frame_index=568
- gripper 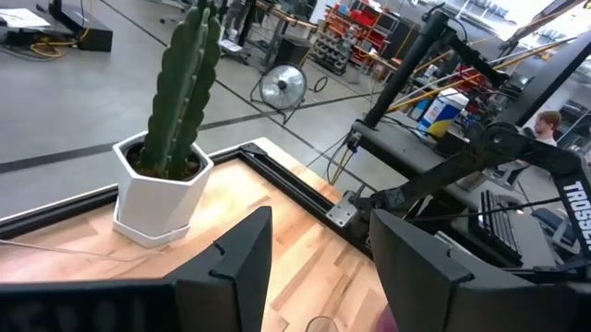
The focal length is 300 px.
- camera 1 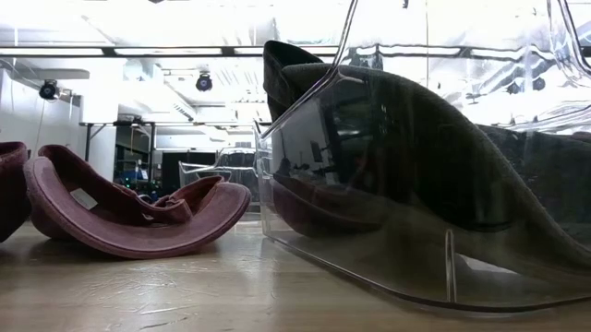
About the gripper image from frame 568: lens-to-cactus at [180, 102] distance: 389 millimeters
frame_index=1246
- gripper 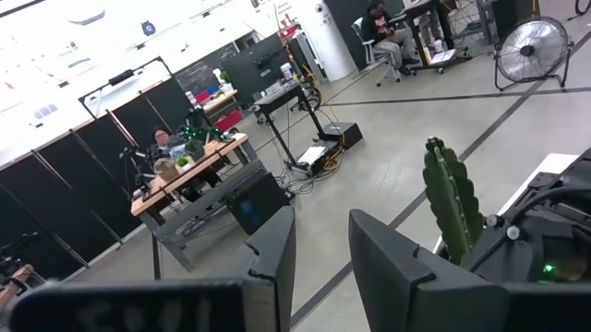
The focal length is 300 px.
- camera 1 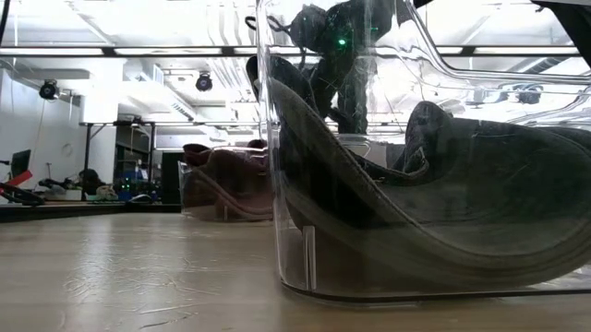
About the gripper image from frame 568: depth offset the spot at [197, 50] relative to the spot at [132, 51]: -2626 millimeters
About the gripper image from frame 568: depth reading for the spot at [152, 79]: 2693 millimeters
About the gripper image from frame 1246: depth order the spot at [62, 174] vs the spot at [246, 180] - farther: the spot at [62, 174]
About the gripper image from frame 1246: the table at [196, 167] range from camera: 2536 millimeters
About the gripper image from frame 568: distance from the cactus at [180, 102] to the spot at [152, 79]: 2680 millimeters
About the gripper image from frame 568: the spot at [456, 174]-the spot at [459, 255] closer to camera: the spot at [459, 255]
